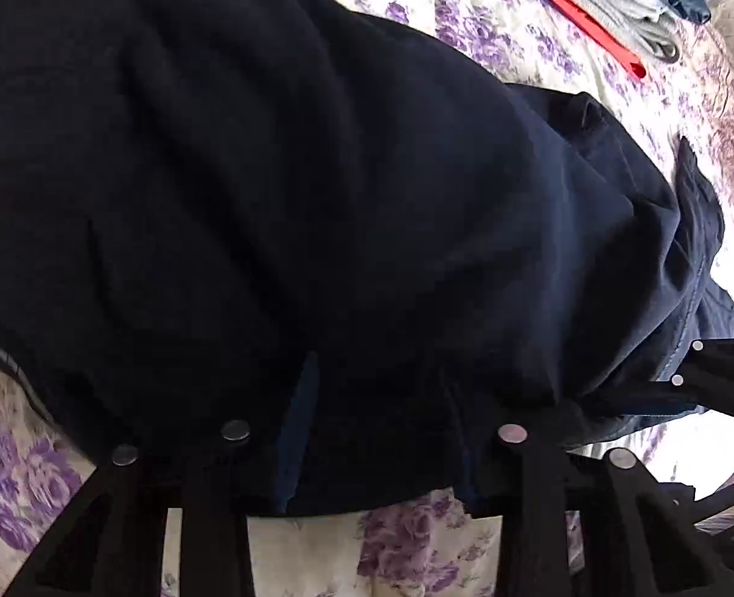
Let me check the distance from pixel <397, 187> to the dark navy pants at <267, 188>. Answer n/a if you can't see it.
About 37 millimetres
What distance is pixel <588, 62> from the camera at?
About 247 millimetres
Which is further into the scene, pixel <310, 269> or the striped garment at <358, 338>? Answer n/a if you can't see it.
n/a
